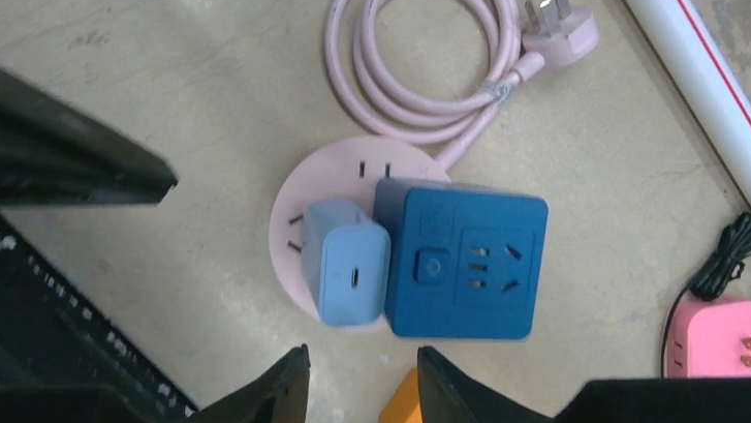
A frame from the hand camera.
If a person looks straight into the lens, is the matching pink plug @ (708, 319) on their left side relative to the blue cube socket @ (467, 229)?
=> yes
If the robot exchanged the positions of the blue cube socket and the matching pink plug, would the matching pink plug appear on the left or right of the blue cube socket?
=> left
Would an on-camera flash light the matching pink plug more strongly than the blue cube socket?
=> no
